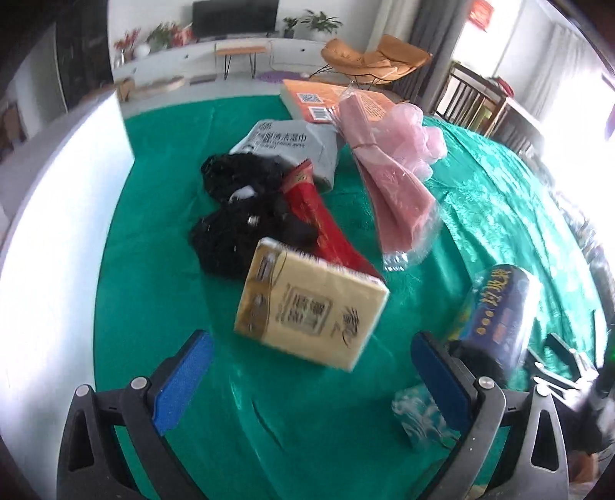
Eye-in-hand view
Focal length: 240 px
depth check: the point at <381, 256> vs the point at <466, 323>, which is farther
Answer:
The point at <381, 256>
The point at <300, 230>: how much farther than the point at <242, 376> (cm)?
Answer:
About 2.2 centimetres
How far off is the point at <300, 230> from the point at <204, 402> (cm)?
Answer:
About 12.1 centimetres
